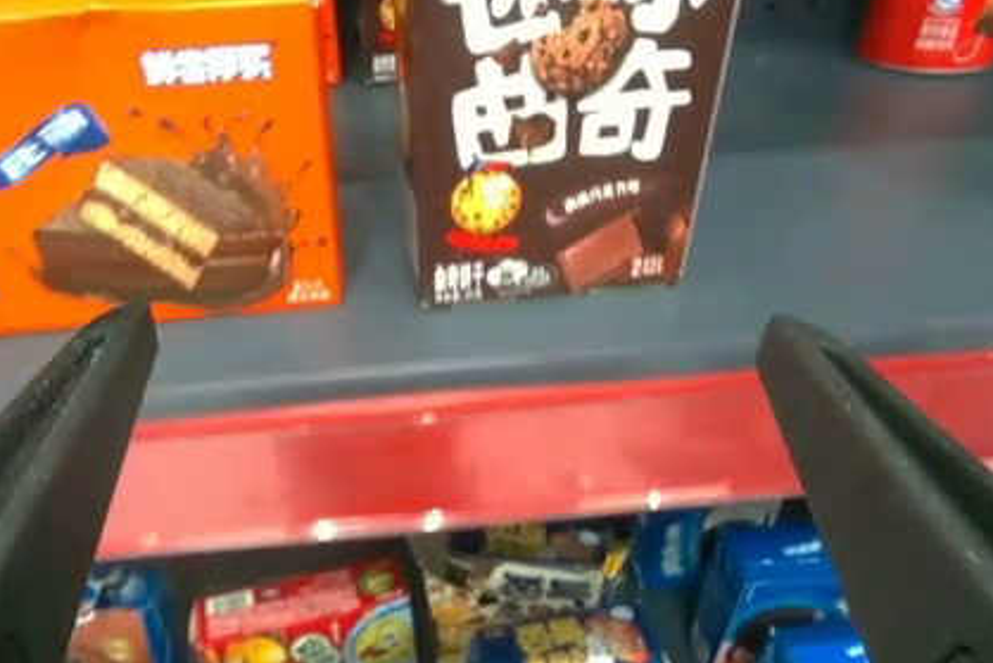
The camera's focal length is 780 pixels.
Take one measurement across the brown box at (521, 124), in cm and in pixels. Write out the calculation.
Physical span ≈ 9.2 cm
Opposite edges: (407, 124), (711, 124)
Span in the image = 711 - 407 = 304 px
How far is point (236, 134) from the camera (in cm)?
22.3
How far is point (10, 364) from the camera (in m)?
0.25
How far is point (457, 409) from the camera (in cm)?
23.3
